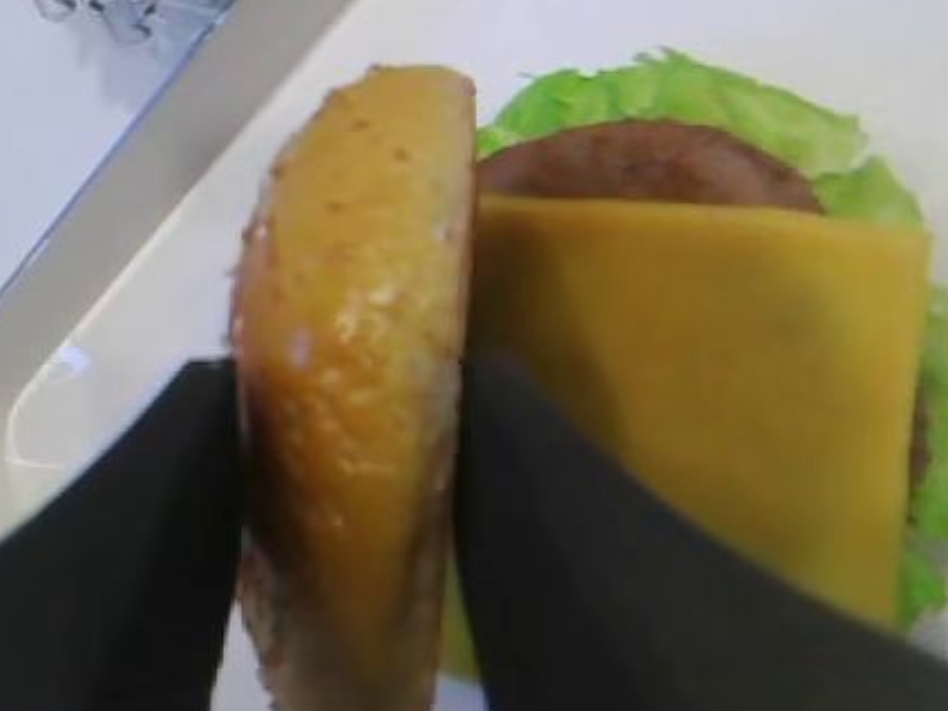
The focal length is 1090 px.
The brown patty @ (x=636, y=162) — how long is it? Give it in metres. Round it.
Looks like 0.05 metres.

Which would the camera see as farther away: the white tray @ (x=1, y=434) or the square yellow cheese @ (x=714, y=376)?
The white tray is farther.

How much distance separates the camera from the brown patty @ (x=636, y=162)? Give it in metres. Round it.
About 0.17 metres.

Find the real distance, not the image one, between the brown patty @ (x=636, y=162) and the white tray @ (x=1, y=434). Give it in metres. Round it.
Best guess: 0.25 metres.

